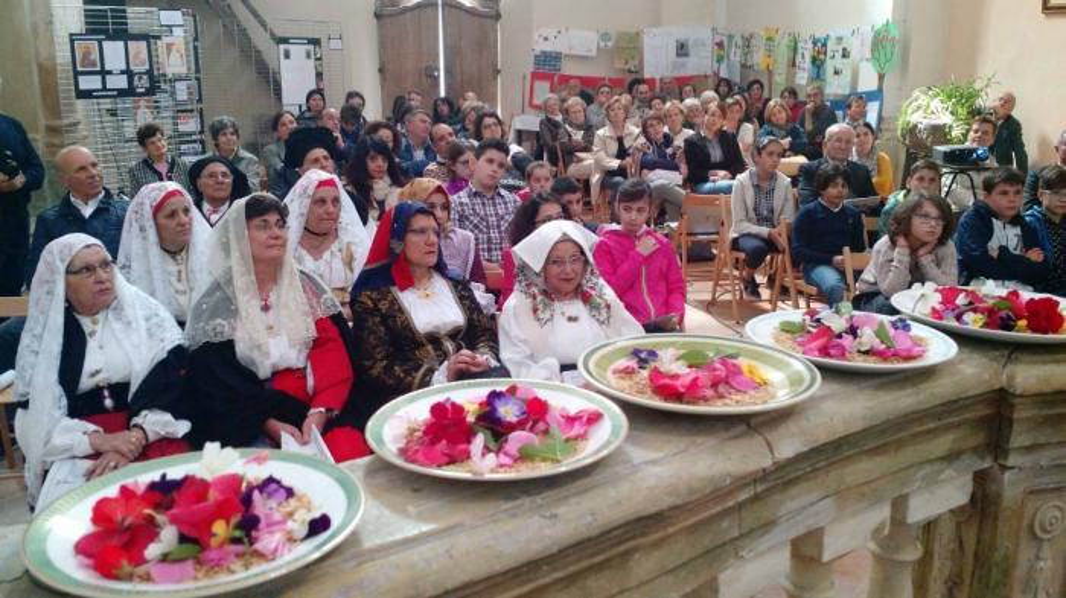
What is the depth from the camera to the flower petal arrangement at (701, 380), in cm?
152.0
